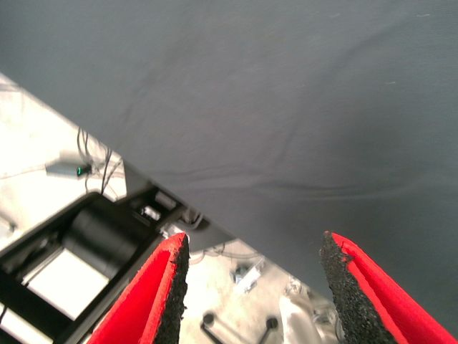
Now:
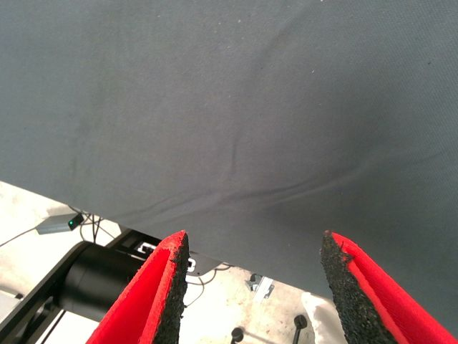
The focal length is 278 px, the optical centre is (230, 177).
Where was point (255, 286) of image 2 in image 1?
[238, 279]
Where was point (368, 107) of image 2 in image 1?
[434, 131]
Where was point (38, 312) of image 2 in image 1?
[41, 246]
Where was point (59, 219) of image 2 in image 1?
[69, 166]
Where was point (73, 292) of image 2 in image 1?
[77, 234]
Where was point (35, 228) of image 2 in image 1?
[44, 169]
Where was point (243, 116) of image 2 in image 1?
[309, 108]
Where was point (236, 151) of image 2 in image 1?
[290, 140]
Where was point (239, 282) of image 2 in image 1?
[224, 270]
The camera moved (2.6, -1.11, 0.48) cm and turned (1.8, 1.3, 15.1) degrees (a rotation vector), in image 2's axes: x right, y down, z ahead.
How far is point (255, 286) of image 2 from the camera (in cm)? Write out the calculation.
Match in image 1: (238, 279)
Lens distortion: small
Corrected for the turn = (238, 279) rotated by (-1.8, -1.3, -15.1) degrees = (260, 284)
Shift in x = 260 − 255 = 5 px, too small to triangulate
Depth by eye ≈ 137.3 cm
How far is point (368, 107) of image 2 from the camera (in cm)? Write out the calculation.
Match in image 1: (434, 131)
Lens distortion: small
Corrected for the turn = (434, 131) rotated by (-1.8, -1.3, -15.1) degrees = (406, 91)
Shift in x = 406 − 368 = 38 px
Pixels from centre = 406 − 230 = 176 px
Depth = (focal length × move right − pixels from centre × move ahead) / shift = (278 × 2.6 − 176 × 0.48) / 38 = (722.8 − 84.48) / 38 = 638.32 / 38 = 16.8 cm
